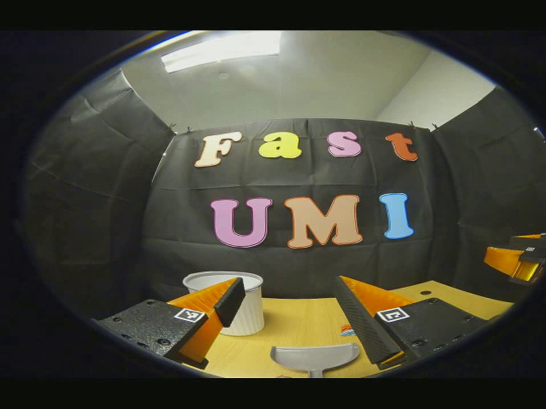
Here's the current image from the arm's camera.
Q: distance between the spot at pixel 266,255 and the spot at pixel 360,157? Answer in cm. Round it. 52
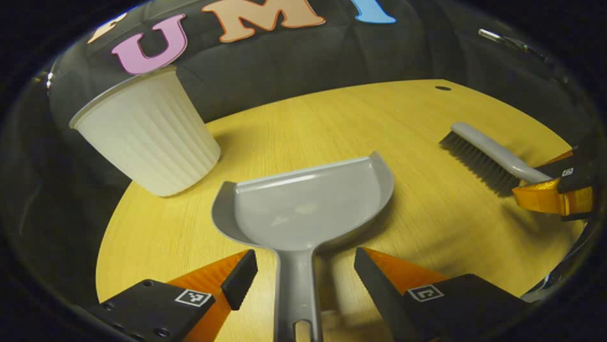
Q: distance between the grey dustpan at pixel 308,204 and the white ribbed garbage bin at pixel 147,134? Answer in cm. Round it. 24
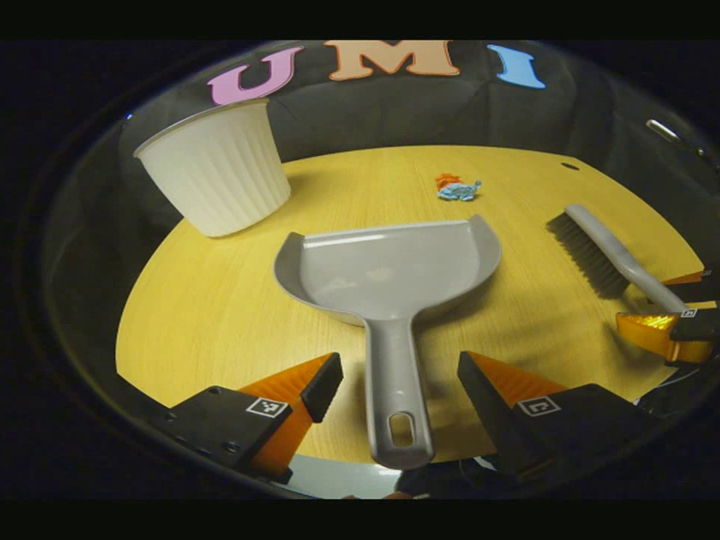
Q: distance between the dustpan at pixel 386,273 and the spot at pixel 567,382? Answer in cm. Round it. 20
